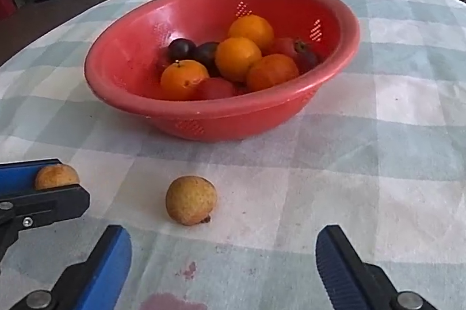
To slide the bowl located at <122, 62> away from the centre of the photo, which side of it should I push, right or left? Right
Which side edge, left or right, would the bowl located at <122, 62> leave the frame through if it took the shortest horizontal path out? Left
